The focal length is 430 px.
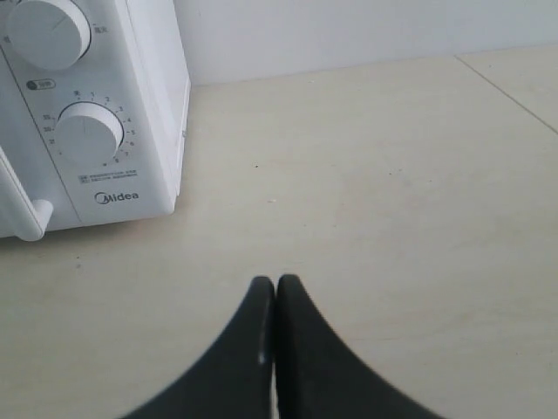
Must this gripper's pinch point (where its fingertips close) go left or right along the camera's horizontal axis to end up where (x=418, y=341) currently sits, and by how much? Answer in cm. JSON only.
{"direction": "right", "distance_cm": 9.5}

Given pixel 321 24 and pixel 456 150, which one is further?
pixel 321 24

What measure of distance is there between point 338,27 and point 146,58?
0.392 metres

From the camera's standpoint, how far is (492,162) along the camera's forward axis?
445 mm

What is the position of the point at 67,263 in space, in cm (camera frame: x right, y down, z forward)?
(-18.2, 6.3, 37.7)

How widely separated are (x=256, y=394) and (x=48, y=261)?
1.227ft

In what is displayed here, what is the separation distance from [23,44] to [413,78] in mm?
511

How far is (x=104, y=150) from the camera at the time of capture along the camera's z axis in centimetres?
32.2

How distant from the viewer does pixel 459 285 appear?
323 millimetres

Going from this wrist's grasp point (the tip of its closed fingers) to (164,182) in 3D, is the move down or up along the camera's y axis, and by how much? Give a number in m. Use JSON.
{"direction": "up", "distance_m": 0.038}

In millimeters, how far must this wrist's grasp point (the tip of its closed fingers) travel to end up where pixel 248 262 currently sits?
242

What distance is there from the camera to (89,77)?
0.302 m

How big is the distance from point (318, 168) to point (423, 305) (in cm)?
19.4

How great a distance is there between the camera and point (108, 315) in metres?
0.327

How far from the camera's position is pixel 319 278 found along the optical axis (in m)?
0.339

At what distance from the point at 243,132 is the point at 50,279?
27.7cm

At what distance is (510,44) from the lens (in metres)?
0.696

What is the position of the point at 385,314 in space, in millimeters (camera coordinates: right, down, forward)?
(77, 88, 307)

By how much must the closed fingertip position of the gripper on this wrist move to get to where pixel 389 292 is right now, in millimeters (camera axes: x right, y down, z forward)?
(84, 45, 203)

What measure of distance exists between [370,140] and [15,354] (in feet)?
1.293

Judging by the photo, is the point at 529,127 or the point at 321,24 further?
the point at 321,24

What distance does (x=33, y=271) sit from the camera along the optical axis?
37.2 centimetres

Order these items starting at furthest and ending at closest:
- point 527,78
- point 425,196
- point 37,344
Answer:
point 527,78 > point 425,196 > point 37,344

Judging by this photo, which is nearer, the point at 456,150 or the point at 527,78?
the point at 456,150

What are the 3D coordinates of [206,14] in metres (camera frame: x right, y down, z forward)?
(-0.101, -0.249, 0.612)

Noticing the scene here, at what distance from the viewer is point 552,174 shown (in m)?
0.422

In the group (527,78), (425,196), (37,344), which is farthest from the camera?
(527,78)
